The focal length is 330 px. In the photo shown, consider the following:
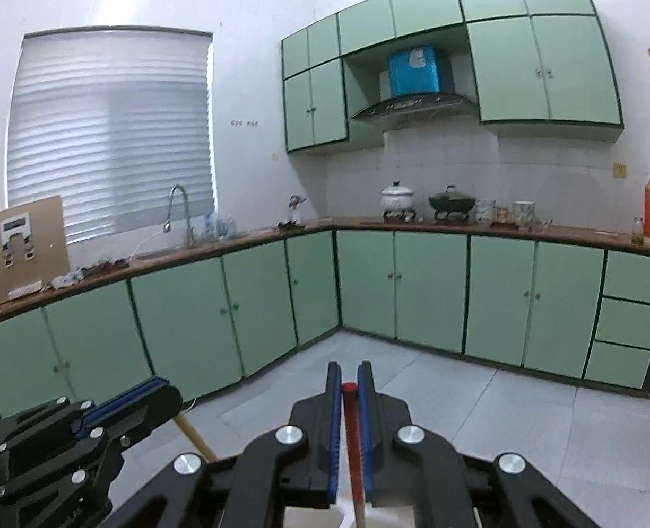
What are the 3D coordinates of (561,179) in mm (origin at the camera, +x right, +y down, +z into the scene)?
(1436, -563, 1571)

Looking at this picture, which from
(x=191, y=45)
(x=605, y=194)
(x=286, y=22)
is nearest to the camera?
(x=605, y=194)

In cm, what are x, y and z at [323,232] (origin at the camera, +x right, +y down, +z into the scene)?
(-0.8, -21.0, 216.2)

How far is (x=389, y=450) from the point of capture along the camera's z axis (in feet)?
0.240

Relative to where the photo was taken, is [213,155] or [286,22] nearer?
[213,155]

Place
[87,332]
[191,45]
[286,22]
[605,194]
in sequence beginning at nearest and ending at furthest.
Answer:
1. [87,332]
2. [605,194]
3. [191,45]
4. [286,22]

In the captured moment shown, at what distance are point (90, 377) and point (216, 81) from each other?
6.678ft

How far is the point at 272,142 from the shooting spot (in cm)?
243.5

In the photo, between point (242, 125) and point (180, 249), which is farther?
point (242, 125)

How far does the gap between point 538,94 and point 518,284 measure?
3.295 feet

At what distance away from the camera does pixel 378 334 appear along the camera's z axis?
223.7cm

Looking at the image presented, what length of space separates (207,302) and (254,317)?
0.312 meters

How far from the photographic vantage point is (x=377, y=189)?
254.6 cm

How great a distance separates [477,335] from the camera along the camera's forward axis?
1645 millimetres

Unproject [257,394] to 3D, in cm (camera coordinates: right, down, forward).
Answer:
(-37.8, 69.6, 163.9)

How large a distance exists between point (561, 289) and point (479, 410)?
0.713 meters

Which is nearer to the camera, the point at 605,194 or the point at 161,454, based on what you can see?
the point at 161,454

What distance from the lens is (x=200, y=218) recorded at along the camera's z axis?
2.067m

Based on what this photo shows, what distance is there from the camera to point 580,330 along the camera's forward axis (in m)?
1.215

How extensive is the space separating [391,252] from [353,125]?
941mm

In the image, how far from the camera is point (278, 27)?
7.530 feet

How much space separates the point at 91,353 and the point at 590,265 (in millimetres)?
2317

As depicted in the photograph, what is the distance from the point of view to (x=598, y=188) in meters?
1.409
